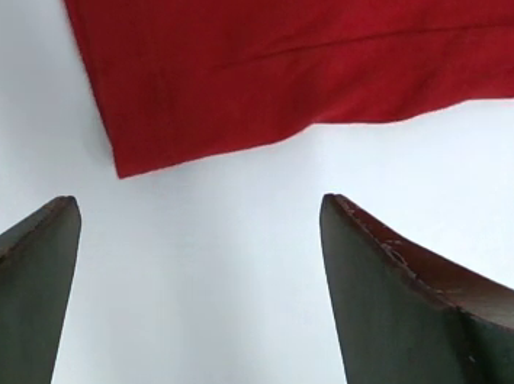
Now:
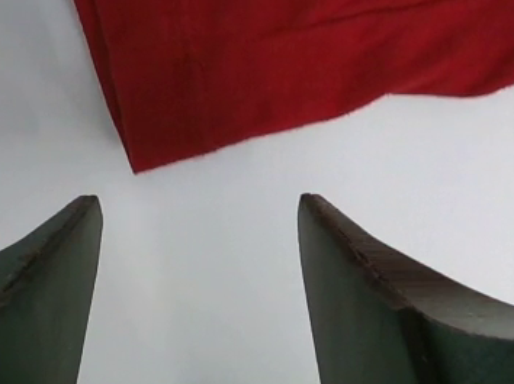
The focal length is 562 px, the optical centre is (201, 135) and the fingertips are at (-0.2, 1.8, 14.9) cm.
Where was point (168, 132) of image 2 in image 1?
[142, 146]
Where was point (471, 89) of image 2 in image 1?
[390, 115]
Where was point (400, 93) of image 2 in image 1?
[325, 122]
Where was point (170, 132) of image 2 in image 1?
[144, 147]
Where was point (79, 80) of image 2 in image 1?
[82, 108]
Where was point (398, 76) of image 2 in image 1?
[323, 104]
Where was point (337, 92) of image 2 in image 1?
[275, 117]
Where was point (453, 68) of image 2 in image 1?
[370, 98]
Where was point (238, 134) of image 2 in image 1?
[199, 151]
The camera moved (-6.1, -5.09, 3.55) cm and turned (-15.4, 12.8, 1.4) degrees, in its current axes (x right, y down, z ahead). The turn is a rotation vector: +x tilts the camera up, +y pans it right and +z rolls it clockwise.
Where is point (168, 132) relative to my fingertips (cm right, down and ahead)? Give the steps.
Same point in image 1: (142, 146)
Lens distortion: small
With the camera's turn undone = (142, 146) rotated by (15.4, -12.8, -1.4) degrees = (3, -9)
Shift in x = 3 - 168 = -165 px
Pixels from centre = 3 - 201 = -198 px
Depth = (focal length * move right - pixels from centre * move ahead) / shift = (562 * (-6.1) - (-198) * 3.55) / (-165) = (-3428.2 - (-702.9)) / (-165) = -2725.3 / (-165) = 16.5 cm
Right of the camera = (x - centre x) * depth / focal length = (168 - 201) * 16.5 / 562 = -1.0 cm
Down from the camera = (y - centre y) * depth / focal length = (132 - 135) * 16.5 / 562 = -0.1 cm
Offset = (right, down, depth) - fingertips = (-1.0, -0.1, 16.5) - (-0.2, 1.8, 14.9) = (-0.8, -1.9, 1.6) cm
Is that point where the fingertips would close? no
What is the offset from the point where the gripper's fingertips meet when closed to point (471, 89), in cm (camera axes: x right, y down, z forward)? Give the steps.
Same point in image 1: (390, 115)
Lens distortion: small
With the camera's turn undone = (390, 115) rotated by (15.4, -12.8, -1.4) degrees = (260, -40)
Shift in x = 260 - 471 = -211 px
Pixels from centre = 260 - 201 = 59 px
Depth = (focal length * move right - pixels from centre * move ahead) / shift = (562 * (-6.1) - 59 * 3.55) / (-211) = (-3428.2 - 209.45) / (-211) = -3637.65 / (-211) = 17.2 cm
Right of the camera = (x - centre x) * depth / focal length = (471 - 201) * 17.2 / 562 = 8.3 cm
Down from the camera = (y - centre y) * depth / focal length = (89 - 135) * 17.2 / 562 = -1.4 cm
Offset = (right, down, depth) - fingertips = (8.3, -1.4, 17.2) - (-0.2, 1.8, 14.9) = (8.5, -3.2, 2.3) cm
Is that point where the fingertips would close? no
